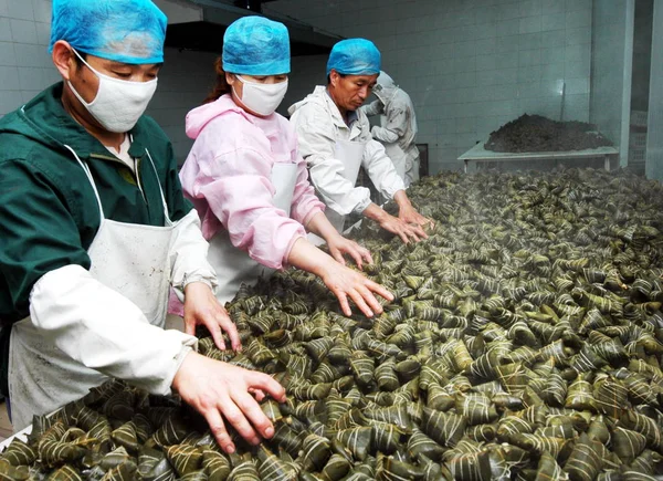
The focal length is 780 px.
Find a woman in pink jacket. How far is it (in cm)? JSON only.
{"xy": [262, 176], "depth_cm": 201.1}
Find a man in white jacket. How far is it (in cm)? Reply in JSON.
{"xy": [350, 143], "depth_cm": 297.2}
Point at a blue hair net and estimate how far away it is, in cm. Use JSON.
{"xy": [256, 46], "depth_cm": 204.6}
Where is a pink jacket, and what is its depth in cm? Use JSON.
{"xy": [244, 179], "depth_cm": 194.7}
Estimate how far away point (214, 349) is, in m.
1.673
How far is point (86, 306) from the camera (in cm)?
143.5
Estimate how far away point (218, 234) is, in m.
2.216
